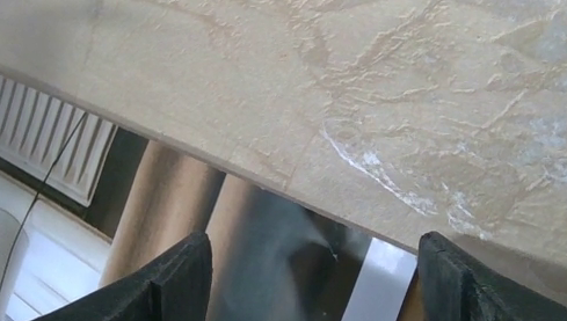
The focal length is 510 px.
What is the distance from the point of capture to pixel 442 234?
0.152 metres

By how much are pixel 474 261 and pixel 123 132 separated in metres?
0.170

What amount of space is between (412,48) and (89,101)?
0.158 m

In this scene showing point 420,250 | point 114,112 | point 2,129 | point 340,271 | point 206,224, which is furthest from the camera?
point 2,129

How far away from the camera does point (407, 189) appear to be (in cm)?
16.1

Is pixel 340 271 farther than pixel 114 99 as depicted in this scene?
No

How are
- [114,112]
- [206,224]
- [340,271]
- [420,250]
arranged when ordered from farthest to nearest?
[114,112]
[206,224]
[340,271]
[420,250]

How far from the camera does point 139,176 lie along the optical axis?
0.727ft

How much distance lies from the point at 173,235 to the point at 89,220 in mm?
49

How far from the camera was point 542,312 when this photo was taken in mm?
82

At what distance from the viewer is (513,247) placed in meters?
0.140

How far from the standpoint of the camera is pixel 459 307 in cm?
10.1

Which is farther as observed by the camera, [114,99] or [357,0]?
[114,99]

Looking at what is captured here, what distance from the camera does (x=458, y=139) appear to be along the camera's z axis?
0.510 ft

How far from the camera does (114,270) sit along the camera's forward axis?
218 mm

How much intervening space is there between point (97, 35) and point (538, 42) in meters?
0.202

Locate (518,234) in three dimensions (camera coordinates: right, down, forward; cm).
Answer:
(6.8, 2.1, 14.0)

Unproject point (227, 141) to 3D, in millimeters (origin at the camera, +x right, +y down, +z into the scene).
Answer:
(-21, -7, 202)

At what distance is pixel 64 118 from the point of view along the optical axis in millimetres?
256

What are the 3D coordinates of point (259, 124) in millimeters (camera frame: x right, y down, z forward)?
(-9, -14, 196)

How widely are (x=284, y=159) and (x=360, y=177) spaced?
0.031 m

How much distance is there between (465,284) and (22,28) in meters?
0.283

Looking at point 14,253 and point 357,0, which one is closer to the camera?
point 357,0
